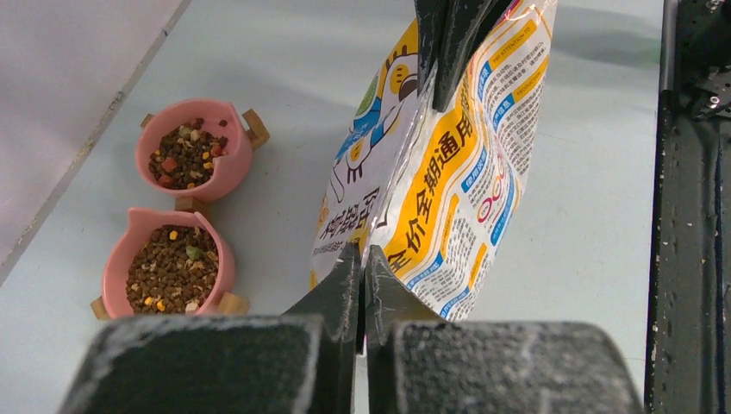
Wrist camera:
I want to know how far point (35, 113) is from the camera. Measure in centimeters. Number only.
44.4
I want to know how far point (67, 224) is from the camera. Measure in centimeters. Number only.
46.1
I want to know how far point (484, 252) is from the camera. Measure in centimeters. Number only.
25.9
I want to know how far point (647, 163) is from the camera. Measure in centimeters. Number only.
44.6
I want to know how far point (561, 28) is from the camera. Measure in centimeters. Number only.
53.2
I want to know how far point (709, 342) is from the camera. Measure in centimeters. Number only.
36.6
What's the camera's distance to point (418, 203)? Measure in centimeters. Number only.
17.8
